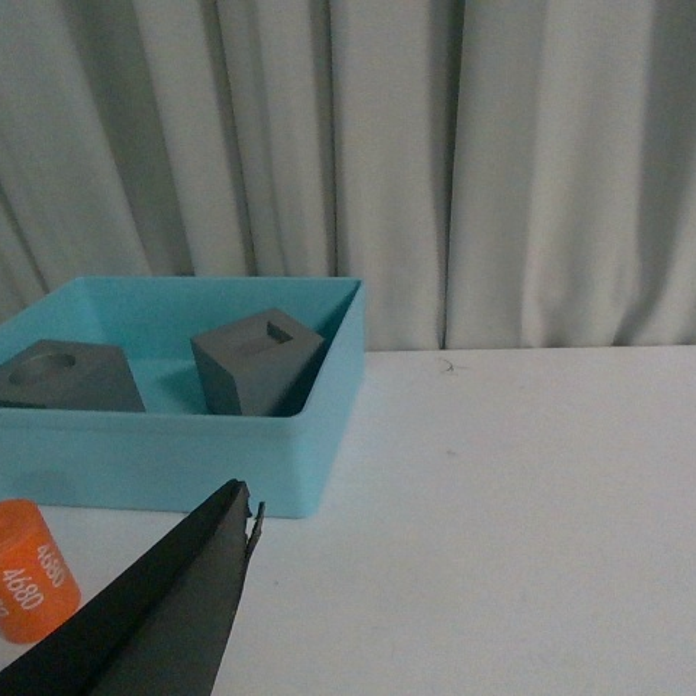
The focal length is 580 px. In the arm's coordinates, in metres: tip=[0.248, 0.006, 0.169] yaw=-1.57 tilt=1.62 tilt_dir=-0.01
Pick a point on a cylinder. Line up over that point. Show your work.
Cylinder: at (12, 570)
Where the gripper would land: below the image
Gap right in the image ≈ -0.247 m
Gap up in the image ≈ 0.158 m
Image right, in the arm's axes = (cos(yaw), sin(yaw)) = (cos(-1.57), sin(-1.57)) = (0.001, -1.000)
Image up, in the arm's axes = (-sin(yaw), cos(yaw)) = (1.000, 0.001)
Move = gap right * image right + gap up * image up = -0.247 * (0.001, -1.000) + 0.158 * (1.000, 0.001) = (0.158, 0.247) m
New position = tip + move = (0.248, 0.006) + (0.158, 0.247) = (0.406, 0.253) m
Distance to move = sqrt(0.158^2 + 0.247^2) = 0.293 m
Lined up before the move (within 0.02 m)? 0.293 >= 0.02, so no
